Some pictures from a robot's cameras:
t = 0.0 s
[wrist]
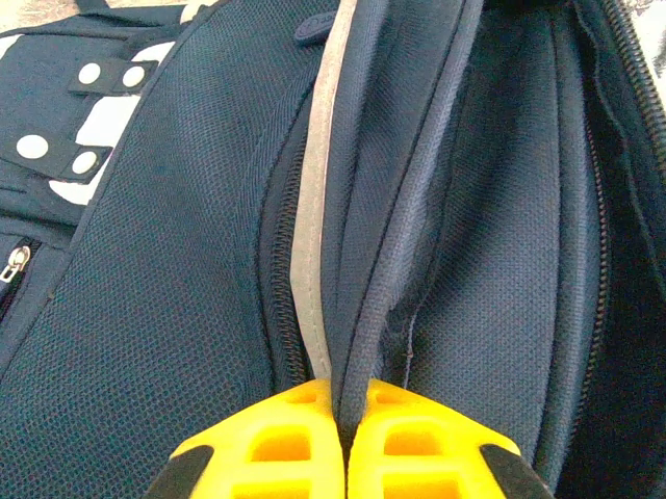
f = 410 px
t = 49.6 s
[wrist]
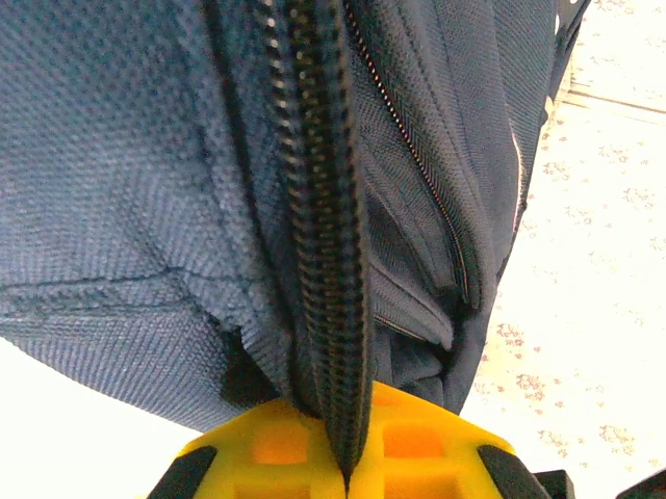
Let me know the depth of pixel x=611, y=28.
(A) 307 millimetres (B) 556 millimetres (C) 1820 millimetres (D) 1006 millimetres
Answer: (B) 556 millimetres
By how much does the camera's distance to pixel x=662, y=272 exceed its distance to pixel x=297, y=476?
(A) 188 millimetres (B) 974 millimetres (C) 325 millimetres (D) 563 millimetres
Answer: (D) 563 millimetres
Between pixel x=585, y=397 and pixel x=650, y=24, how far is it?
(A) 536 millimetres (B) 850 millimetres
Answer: (A) 536 millimetres
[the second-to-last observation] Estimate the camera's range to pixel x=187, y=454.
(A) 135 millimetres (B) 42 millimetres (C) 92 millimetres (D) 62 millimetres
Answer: (D) 62 millimetres
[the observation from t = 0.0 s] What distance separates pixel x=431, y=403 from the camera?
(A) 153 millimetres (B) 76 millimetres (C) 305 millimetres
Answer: (B) 76 millimetres
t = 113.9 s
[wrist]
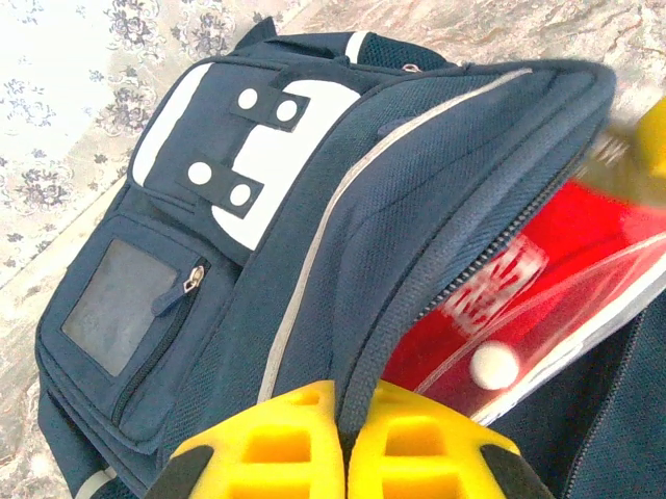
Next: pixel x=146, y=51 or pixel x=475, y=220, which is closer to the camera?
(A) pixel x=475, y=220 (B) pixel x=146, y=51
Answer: (A) pixel x=475, y=220
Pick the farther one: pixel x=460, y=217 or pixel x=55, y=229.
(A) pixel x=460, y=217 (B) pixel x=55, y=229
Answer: (B) pixel x=55, y=229
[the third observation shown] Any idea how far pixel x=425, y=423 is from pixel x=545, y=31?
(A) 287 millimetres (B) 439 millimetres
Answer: (B) 439 millimetres
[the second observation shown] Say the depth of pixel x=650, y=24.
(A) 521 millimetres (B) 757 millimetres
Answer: (A) 521 millimetres
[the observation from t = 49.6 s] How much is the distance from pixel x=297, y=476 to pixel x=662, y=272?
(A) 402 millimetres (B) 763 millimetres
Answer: (B) 763 millimetres
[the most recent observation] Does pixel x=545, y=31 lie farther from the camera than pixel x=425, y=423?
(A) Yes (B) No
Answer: (A) Yes
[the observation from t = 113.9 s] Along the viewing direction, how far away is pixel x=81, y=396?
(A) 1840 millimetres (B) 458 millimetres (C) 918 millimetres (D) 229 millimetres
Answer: (D) 229 millimetres
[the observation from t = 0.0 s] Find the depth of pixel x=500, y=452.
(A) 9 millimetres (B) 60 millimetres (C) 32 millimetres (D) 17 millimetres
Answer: (B) 60 millimetres
